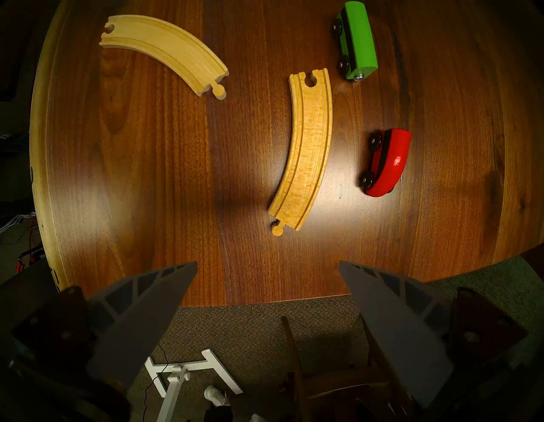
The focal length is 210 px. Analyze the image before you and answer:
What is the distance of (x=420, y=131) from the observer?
0.217 metres

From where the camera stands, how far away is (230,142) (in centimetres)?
21.4

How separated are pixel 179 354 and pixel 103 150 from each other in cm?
145.8

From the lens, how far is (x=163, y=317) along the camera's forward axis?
0.080 meters

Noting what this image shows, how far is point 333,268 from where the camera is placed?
0.248 m

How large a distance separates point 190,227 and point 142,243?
6.3cm

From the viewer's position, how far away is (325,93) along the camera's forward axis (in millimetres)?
197

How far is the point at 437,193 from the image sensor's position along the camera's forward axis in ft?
0.764

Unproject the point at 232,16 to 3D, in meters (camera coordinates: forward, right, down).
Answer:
(0.187, -0.038, -0.205)

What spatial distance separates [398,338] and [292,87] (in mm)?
212

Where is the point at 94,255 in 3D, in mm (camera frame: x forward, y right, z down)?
(234, -223, 59)

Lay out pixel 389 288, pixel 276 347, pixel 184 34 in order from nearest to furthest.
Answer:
pixel 389 288 → pixel 184 34 → pixel 276 347

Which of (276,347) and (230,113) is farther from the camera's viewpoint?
(276,347)

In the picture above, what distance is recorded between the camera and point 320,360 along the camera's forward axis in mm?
1235

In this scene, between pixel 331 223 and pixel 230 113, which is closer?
pixel 230 113

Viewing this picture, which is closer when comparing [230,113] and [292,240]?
[230,113]

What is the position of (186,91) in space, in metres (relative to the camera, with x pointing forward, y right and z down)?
(0.202, -0.086, -0.123)

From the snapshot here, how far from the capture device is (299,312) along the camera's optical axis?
115.8cm

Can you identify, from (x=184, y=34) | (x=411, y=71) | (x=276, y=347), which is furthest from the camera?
(x=276, y=347)

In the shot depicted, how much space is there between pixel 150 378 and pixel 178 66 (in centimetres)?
189.4

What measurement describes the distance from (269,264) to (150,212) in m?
0.149

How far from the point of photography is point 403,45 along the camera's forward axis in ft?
0.643

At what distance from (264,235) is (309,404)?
37.07 inches
